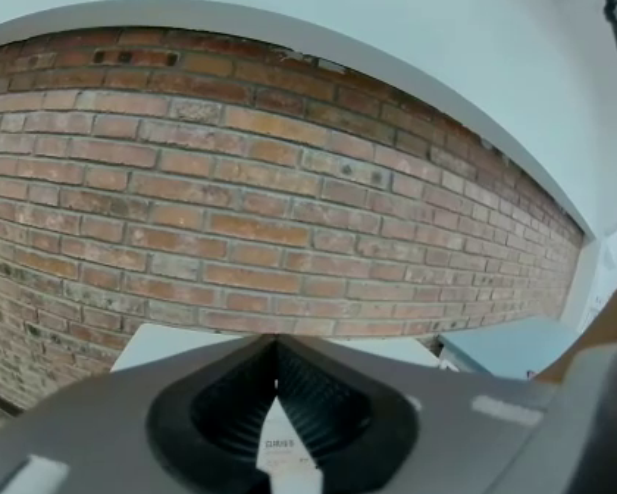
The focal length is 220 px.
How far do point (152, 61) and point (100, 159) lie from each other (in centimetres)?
24.8

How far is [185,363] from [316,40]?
1.659 feet

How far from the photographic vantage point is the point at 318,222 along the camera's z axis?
509 mm

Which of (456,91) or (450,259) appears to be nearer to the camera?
(456,91)

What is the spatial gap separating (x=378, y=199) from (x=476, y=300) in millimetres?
633

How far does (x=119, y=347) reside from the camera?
1.414 ft

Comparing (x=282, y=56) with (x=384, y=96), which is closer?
(x=282, y=56)

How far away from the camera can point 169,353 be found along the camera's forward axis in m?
0.379

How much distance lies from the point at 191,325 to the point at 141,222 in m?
0.268

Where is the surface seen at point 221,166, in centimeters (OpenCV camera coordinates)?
(-17.9, -16.7, 41.8)

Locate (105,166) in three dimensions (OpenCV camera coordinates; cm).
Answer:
(-43.4, -16.9, 34.2)

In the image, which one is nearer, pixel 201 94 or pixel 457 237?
pixel 201 94

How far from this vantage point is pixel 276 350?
10.3 cm

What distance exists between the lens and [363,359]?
3.16 inches

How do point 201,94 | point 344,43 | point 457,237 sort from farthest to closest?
point 457,237 → point 201,94 → point 344,43

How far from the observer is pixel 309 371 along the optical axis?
8.3 centimetres

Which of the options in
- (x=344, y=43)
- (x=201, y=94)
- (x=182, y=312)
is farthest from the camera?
(x=182, y=312)

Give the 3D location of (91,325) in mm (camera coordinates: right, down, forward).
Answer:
(-540, 216, 397)

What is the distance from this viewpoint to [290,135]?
445mm

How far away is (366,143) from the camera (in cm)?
50.1

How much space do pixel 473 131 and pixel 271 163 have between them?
0.611 metres

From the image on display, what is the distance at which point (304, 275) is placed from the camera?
529 mm

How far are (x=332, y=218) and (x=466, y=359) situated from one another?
2.066 ft
